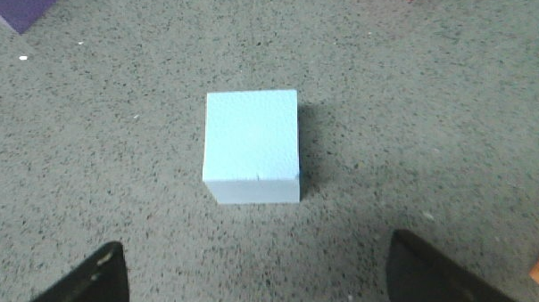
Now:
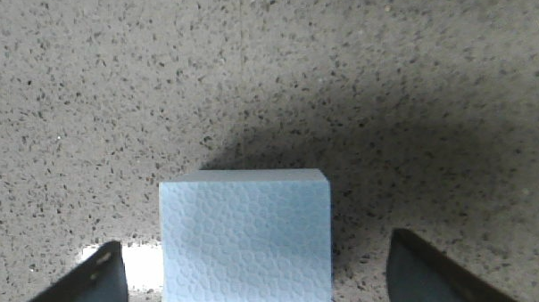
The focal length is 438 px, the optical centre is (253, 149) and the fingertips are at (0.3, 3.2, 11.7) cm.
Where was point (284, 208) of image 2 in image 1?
[272, 103]
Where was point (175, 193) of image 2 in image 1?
[214, 98]
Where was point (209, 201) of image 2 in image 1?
[232, 100]
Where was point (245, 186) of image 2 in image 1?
[252, 93]
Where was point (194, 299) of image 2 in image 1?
[221, 149]
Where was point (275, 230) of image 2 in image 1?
[267, 113]
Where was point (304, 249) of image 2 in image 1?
[283, 122]
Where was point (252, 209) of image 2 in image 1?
[255, 103]
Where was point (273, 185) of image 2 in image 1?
[267, 92]
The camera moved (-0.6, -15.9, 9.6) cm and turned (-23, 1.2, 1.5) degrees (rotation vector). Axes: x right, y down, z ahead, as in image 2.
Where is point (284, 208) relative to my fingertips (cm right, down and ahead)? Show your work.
In image 1: (272, 103)
Lens distortion: small
Without the rotation = (272, 103) rotated by (23, -1.2, -1.5) degrees = (261, -94)
Shift in y = -94 - 208 = -302 px
Pixels from centre = -94 - 149 = -243 px
Depth = (focal length * move down - pixels from centre * move ahead) / shift = (438 * (-15.9) - (-243) * 9.6) / (-302) = (-6964.2 - (-2332.8)) / (-302) = -4631.4 / (-302) = 15.3 cm
Right of the camera = (x - centre x) * depth / focal length = (284 - 253) * 15.3 / 438 = 1.1 cm
Down from the camera = (y - centre y) * depth / focal length = (208 - 149) * 15.3 / 438 = 2.1 cm
Offset = (right, down, depth) - fingertips = (1.1, 2.1, 15.3) - (0.3, 3.2, 11.7) = (0.8, -1.1, 3.6) cm
Would closing now pinch that exact spot? no
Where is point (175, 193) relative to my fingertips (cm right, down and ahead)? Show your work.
In image 1: (214, 98)
Lens distortion: small
Without the rotation = (214, 98) rotated by (23, -1.2, -1.5) degrees = (194, -99)
Shift in y = -99 - 193 = -292 px
Pixels from centre = -99 - 149 = -248 px
Depth = (focal length * move down - pixels from centre * move ahead) / shift = (438 * (-15.9) - (-248) * 9.6) / (-292) = (-6964.2 - (-2380.8)) / (-292) = -4583.4 / (-292) = 15.7 cm
Right of the camera = (x - centre x) * depth / focal length = (175 - 253) * 15.7 / 438 = -2.8 cm
Down from the camera = (y - centre y) * depth / focal length = (193 - 149) * 15.7 / 438 = 1.6 cm
Offset = (right, down, depth) - fingertips = (-2.8, 1.6, 15.7) - (0.3, 3.2, 11.7) = (-3.1, -1.6, 4.0) cm
Would closing now pinch that exact spot? no
